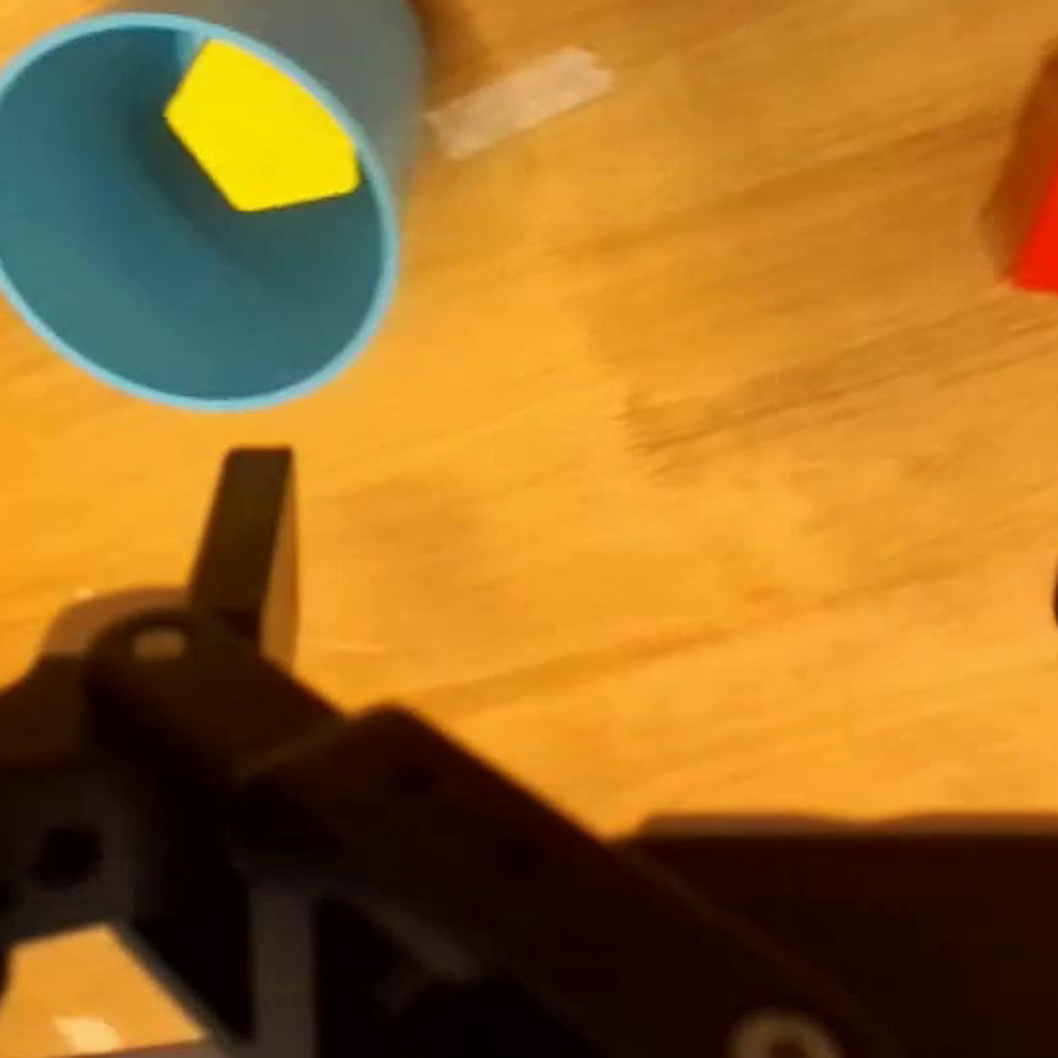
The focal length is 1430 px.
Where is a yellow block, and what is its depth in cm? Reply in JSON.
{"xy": [260, 135], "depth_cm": 28.9}
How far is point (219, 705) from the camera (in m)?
0.106
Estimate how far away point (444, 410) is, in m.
0.359
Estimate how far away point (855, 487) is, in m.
0.350
